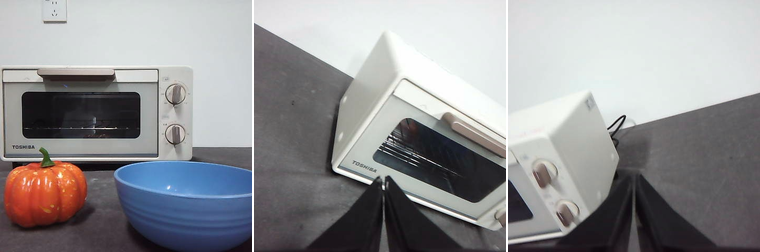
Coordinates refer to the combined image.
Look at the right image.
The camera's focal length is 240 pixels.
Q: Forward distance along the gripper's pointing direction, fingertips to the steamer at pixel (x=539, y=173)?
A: 6.8 inches
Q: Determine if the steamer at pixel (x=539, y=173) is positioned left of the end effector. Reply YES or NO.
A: YES
